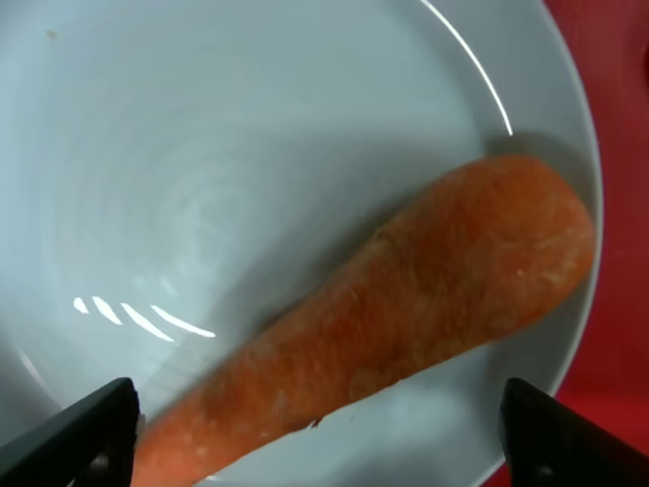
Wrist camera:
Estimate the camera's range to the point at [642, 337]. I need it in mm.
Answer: 127 mm
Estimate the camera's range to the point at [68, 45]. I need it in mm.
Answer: 114 mm
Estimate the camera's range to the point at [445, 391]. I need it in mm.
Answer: 126 mm
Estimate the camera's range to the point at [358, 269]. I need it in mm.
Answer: 93 mm
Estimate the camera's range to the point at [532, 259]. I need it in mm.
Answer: 81 mm
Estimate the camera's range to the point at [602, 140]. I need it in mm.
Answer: 118 mm
